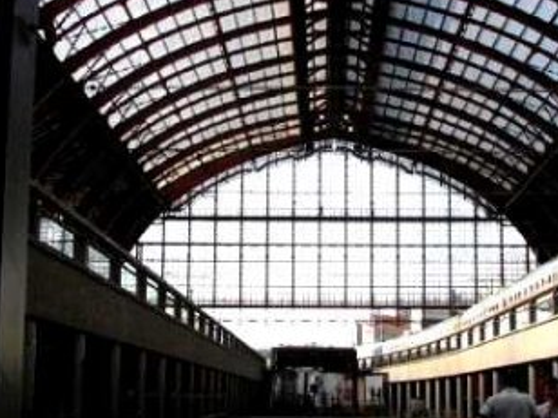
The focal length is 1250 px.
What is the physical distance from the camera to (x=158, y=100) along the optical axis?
2690 inches

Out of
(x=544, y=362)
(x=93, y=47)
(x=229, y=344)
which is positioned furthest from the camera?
(x=229, y=344)

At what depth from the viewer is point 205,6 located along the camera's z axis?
57.9m

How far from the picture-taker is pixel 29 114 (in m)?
14.7

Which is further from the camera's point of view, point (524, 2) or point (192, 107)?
point (192, 107)

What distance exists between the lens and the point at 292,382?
2795 inches

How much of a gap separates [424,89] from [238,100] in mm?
11272

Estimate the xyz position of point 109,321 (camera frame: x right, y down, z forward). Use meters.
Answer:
(-3.82, 2.54, 28.47)

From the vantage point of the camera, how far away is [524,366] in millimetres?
50049

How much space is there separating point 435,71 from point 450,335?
14852 millimetres

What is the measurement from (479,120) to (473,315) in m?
15.0

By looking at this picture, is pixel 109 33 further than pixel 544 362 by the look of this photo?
Yes

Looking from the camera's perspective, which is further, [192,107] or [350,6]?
[192,107]

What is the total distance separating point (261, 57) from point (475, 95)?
1359 centimetres

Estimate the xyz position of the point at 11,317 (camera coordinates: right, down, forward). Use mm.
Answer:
(-2939, 1197, 13920)

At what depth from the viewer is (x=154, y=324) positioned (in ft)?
121

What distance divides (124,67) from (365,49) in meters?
14.2

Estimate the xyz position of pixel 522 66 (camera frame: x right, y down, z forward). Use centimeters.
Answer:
(1229, -723, 6268)

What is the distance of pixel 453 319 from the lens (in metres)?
72.4

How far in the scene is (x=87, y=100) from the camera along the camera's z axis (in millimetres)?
60238

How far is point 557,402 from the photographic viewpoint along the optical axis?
40.7ft

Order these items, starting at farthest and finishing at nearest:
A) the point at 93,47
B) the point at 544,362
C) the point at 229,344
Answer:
the point at 229,344 → the point at 93,47 → the point at 544,362

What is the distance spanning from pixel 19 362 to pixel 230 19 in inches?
1875
